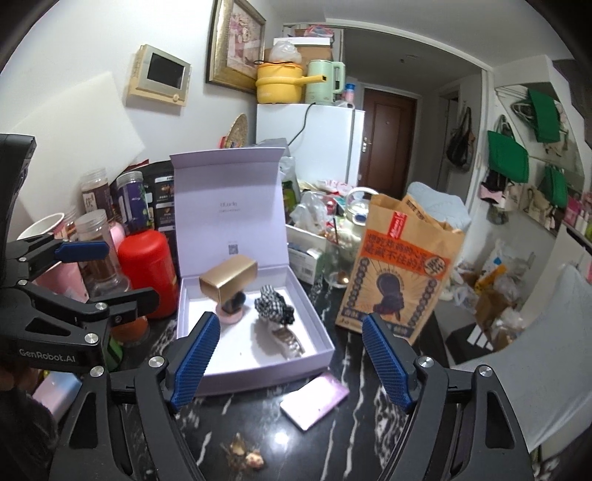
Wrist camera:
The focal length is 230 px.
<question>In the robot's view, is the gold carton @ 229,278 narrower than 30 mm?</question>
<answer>no</answer>
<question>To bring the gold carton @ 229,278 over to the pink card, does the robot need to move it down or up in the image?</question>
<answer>down</answer>
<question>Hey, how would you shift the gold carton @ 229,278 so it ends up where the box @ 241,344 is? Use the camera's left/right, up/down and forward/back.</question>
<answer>11 mm right, then 116 mm down, then 10 mm forward</answer>
